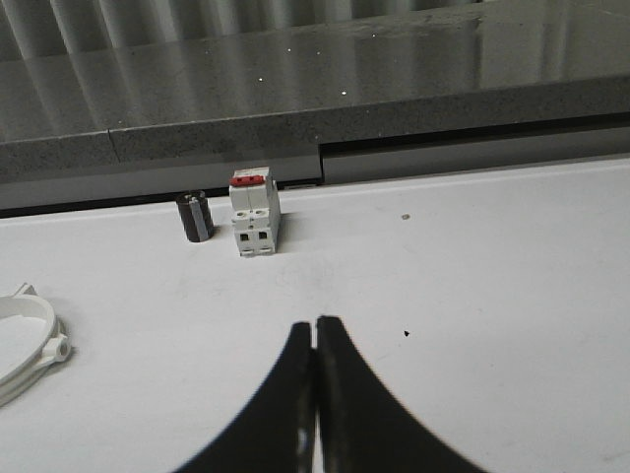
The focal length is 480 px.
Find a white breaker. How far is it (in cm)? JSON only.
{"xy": [252, 186], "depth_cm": 45.0}
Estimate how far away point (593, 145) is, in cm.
55.2
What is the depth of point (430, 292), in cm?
39.1
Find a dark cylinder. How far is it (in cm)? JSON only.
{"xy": [193, 209], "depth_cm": 48.7}
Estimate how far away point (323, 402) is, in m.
0.09
